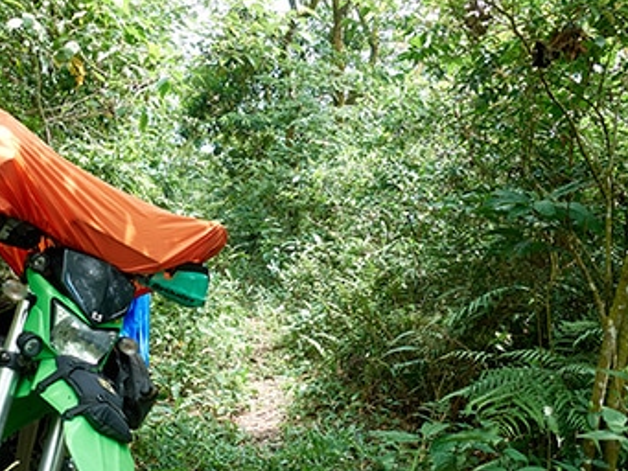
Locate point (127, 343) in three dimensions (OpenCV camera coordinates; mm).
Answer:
(-623, 360, 2344)

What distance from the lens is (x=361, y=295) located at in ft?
18.4

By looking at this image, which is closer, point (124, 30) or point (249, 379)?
point (124, 30)

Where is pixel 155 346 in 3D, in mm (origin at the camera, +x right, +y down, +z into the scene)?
(-1248, 875, 5535)

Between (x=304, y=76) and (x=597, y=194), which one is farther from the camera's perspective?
(x=304, y=76)

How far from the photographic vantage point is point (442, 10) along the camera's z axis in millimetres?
3493

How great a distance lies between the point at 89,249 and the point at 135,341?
1.34 ft

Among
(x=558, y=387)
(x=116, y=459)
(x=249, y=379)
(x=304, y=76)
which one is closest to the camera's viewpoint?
(x=116, y=459)

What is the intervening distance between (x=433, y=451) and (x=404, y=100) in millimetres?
5769

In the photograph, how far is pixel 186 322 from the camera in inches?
228

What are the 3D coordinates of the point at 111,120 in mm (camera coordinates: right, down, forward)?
(-1398, -791, 4887)

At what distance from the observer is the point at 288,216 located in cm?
970

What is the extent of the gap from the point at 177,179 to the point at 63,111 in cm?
289

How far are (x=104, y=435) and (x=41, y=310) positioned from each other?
45 centimetres

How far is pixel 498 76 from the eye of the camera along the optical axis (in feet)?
12.9

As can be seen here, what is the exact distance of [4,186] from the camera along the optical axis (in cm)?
205

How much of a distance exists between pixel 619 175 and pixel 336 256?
320 cm

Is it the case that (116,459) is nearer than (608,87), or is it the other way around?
(116,459)

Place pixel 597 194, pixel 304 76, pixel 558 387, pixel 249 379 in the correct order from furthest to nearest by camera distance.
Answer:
1. pixel 304 76
2. pixel 249 379
3. pixel 597 194
4. pixel 558 387

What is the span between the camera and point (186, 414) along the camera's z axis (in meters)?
4.75

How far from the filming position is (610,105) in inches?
149

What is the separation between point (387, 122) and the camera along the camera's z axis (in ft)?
26.8

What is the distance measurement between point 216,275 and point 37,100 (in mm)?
3869
